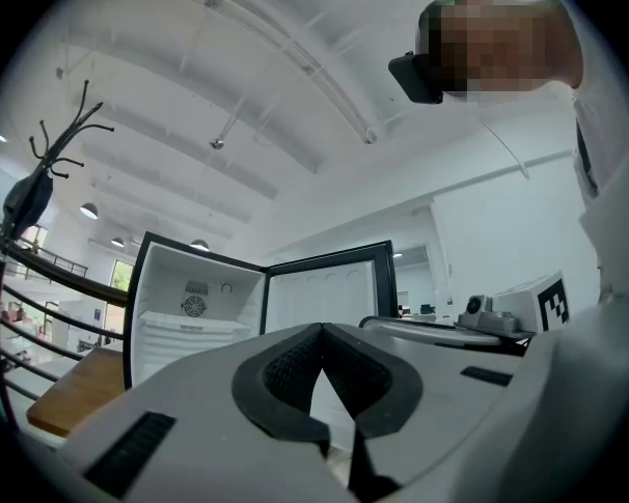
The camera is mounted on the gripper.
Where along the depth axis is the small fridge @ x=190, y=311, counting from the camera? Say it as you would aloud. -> Two feet
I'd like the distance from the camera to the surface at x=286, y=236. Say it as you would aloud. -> Twelve feet
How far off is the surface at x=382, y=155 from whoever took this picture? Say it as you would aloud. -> Eight feet
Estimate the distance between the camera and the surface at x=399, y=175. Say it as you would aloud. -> Seven feet
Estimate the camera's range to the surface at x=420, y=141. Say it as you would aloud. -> Seven feet
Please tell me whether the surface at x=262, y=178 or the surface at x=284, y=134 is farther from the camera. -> The surface at x=262, y=178
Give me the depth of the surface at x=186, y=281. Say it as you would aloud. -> Two feet
